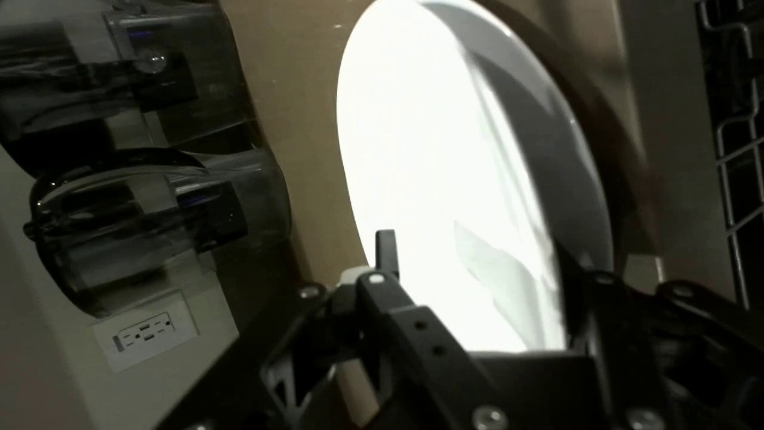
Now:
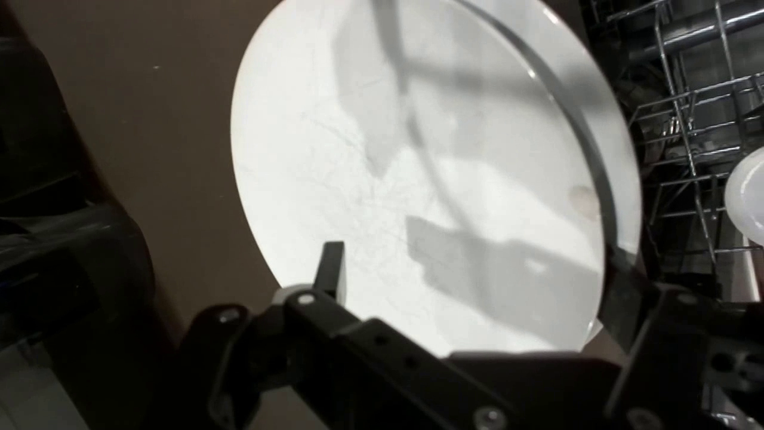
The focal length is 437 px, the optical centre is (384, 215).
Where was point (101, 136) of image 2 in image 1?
[262, 91]
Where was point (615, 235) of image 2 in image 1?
moved
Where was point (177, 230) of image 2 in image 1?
[307, 180]
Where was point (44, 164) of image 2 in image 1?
[223, 111]
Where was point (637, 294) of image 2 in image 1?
on the gripper
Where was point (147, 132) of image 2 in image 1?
[289, 92]
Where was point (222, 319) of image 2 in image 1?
on the gripper
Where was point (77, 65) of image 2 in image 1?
[248, 29]
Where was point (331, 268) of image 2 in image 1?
on the gripper
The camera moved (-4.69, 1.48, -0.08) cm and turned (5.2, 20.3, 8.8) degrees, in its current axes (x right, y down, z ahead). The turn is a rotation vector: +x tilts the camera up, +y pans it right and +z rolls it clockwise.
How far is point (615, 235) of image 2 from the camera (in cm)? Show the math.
In image 1: it moved, so can't triangulate
Depth ~ 14.5 cm
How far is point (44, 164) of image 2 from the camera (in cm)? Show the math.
In image 1: (223, 111)
Lens distortion: small
With the camera's turn undone = (223, 111) rotated by (-5.2, -20.3, -8.8) degrees = (0, 178)
Disparity in x = 0 - 44 = -44 px
Pixels from centre = 0 - 384 = -384 px
Depth = (focal length * move right - pixels from centre * move ahead) / disparity = (437 * (-4.69) - (-384) * (-0.08)) / (-44) = (-2049.53 - 30.72) / (-44) = -2080.25 / (-44) = 47.3 cm
